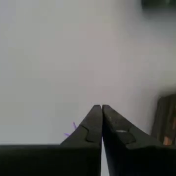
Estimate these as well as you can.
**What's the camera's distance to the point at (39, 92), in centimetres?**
about 16.2 centimetres

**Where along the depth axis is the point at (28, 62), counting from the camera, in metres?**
about 0.159 metres

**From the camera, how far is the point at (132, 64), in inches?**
about 7.3 inches

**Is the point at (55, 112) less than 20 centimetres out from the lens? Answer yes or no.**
yes

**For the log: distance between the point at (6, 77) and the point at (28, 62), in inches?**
about 1.0 inches

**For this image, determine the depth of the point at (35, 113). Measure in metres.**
about 0.161 metres

